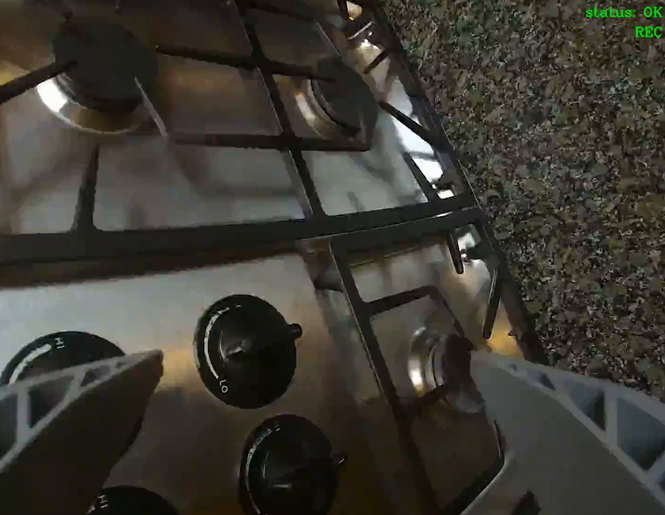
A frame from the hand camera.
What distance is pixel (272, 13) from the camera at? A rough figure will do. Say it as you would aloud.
Forty centimetres.
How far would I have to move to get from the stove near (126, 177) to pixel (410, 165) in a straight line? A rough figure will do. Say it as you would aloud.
Twenty-eight centimetres.
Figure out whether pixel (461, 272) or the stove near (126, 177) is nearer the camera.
The stove near (126, 177).
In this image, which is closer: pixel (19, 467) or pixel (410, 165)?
Pixel (19, 467).
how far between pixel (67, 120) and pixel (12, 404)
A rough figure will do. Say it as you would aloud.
Twenty-six centimetres.
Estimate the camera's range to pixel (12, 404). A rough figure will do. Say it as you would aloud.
Seven centimetres.
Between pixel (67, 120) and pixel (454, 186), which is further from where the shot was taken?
Pixel (454, 186).
